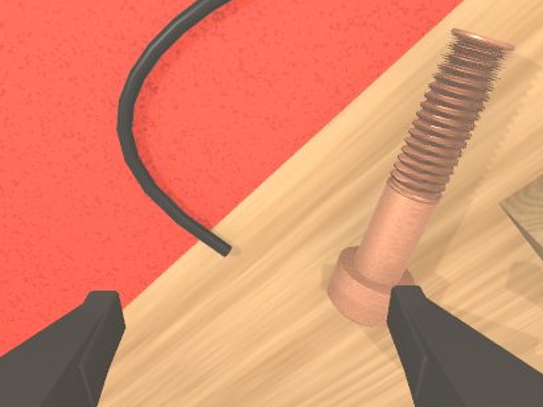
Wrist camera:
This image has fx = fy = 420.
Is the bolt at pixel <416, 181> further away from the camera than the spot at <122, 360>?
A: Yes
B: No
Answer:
B
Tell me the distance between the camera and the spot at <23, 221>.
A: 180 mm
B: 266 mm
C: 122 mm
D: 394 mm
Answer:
A
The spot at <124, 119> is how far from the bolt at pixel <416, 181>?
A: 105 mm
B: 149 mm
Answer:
A
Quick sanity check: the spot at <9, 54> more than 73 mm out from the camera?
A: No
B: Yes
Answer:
B
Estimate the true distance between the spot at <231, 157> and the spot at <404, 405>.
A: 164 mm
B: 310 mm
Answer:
A
